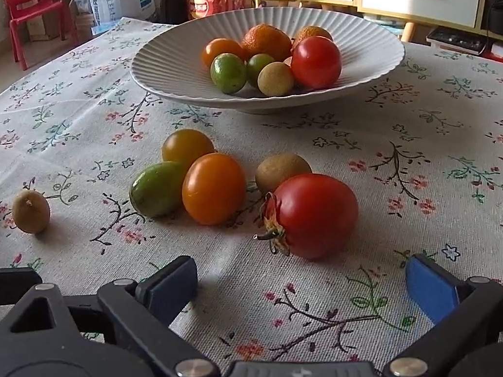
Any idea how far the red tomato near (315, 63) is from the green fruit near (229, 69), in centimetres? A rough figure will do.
roughly 6 centimetres
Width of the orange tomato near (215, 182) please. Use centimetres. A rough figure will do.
roughly 3 centimetres
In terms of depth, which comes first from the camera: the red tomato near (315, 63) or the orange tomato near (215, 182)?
the orange tomato
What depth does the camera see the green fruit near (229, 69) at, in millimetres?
roughly 247 millimetres
